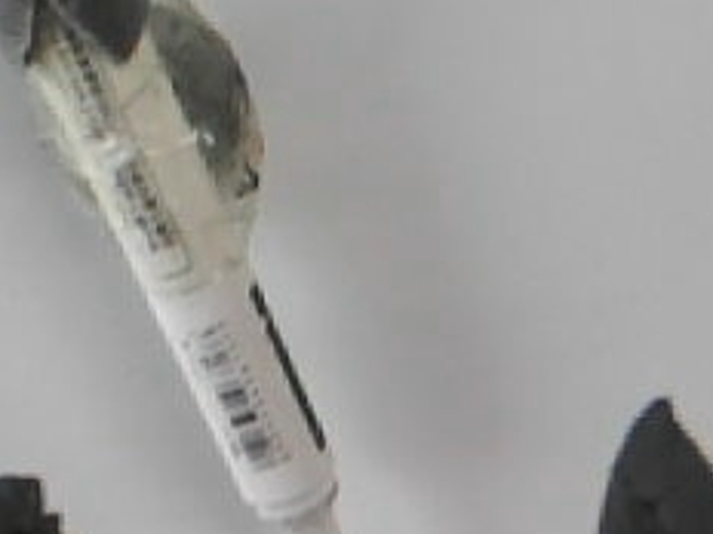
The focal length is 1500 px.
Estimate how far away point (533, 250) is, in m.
0.232
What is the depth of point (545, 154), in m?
0.227
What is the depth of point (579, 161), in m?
0.227
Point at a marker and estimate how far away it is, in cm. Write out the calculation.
Pixel: (133, 78)
Edges: (85, 195), (250, 111)
Apparent size = √((250 - 85)² + (195 - 111)²) = 185 px
True size ≈ 2.5 cm
Distance = focal length × true size / apparent size = 1500 × 2.5 / 185 = 20.3 cm
